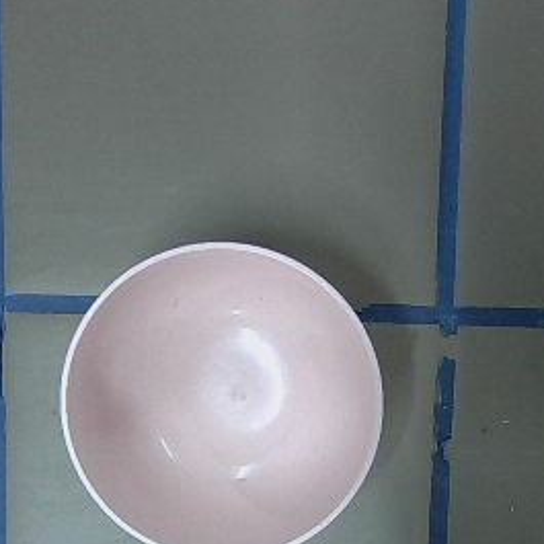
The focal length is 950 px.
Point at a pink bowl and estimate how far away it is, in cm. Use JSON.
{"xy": [222, 401], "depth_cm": 50.1}
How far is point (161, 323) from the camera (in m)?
0.48
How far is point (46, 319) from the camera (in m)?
0.51
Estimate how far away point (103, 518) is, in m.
0.52
